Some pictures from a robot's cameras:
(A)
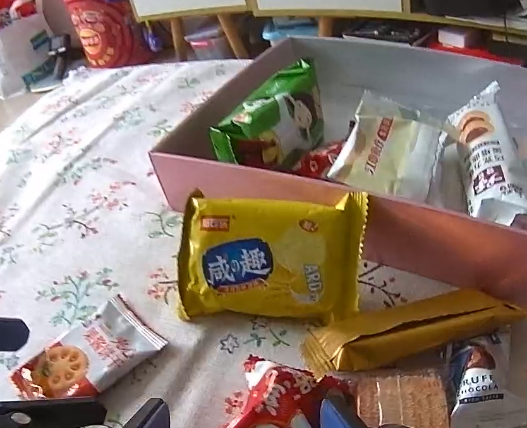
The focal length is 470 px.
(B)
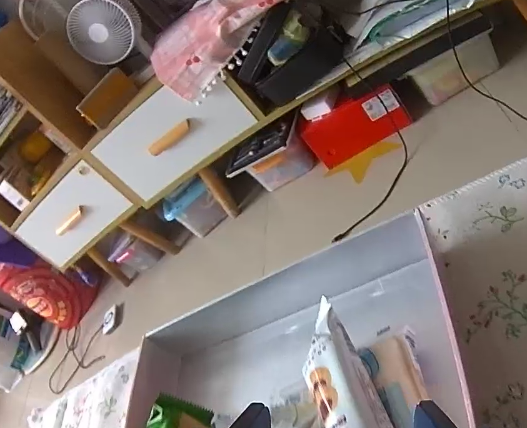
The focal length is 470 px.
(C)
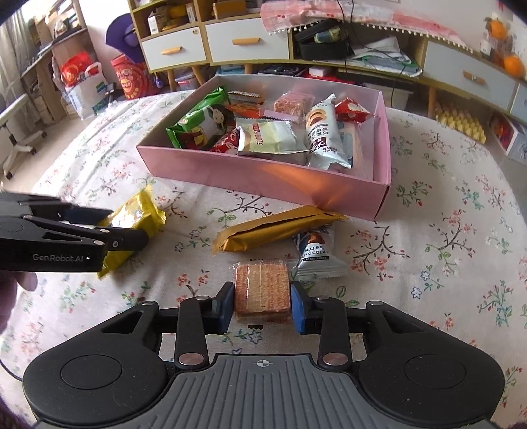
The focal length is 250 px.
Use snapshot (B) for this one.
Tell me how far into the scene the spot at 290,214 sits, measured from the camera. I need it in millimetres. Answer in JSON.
{"estimate_mm": 1069}

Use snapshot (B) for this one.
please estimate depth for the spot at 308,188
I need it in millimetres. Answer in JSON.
{"estimate_mm": 1089}

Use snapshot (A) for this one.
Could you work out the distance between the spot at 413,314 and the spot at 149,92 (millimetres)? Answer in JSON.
{"estimate_mm": 368}

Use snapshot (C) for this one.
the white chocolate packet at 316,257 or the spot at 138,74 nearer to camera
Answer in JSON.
{"estimate": "white chocolate packet at 316,257"}

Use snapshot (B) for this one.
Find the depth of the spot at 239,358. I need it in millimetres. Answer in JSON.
{"estimate_mm": 354}

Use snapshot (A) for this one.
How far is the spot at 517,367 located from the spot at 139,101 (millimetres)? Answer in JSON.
{"estimate_mm": 397}

